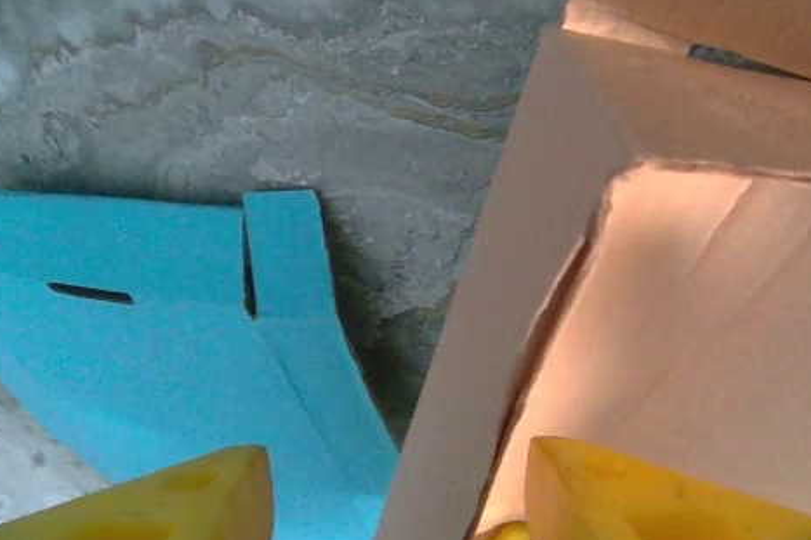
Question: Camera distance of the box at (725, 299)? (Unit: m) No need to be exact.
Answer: 0.11 metres

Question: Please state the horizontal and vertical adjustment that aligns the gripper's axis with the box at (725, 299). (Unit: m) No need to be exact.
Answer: 0.05 metres right; 0.01 metres up

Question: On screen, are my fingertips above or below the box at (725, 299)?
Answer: below

